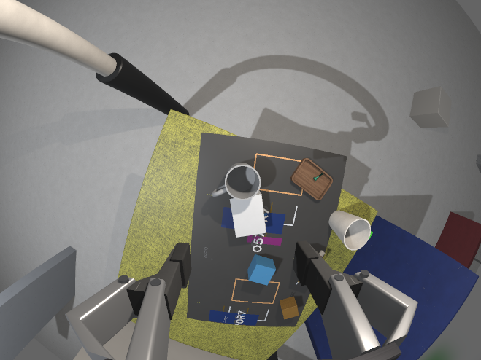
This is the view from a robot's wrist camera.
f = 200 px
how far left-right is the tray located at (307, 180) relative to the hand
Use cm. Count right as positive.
18.5
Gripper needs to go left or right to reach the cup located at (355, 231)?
right
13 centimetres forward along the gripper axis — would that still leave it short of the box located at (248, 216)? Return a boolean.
true
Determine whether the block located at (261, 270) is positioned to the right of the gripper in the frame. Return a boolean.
true
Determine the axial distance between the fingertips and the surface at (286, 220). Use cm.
35.6
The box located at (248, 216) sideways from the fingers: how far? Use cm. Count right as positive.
3.9
